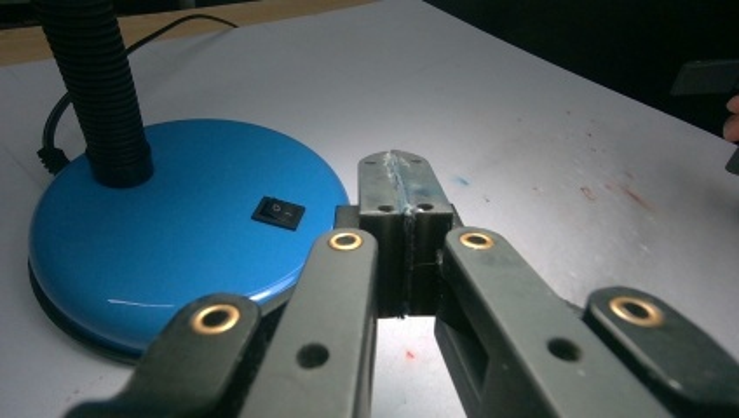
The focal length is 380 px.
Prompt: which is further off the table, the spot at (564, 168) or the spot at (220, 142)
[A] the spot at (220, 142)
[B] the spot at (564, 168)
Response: A

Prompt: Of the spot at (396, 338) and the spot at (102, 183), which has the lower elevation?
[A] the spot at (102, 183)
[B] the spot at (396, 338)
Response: B

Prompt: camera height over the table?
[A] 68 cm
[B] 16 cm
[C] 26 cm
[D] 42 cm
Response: B

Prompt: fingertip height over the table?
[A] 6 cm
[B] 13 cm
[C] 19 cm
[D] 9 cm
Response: D

